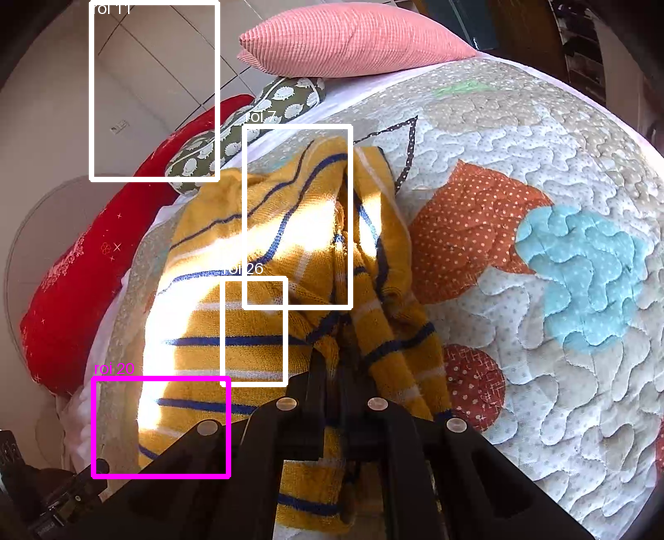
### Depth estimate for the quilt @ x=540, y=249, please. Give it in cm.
10.1

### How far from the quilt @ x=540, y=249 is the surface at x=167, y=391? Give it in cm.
23.3

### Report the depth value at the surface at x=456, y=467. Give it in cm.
4.8

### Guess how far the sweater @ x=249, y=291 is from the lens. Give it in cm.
12.4

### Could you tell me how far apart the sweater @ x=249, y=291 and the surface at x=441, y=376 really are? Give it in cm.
10.0

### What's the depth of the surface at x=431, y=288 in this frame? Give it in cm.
13.1

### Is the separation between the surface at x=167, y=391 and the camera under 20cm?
yep

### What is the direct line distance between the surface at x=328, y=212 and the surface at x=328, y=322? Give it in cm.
5.5

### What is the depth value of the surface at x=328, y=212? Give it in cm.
12.5

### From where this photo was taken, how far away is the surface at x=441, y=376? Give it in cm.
10.0

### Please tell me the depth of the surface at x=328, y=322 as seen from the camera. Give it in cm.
11.2

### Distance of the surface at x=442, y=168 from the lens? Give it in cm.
16.7

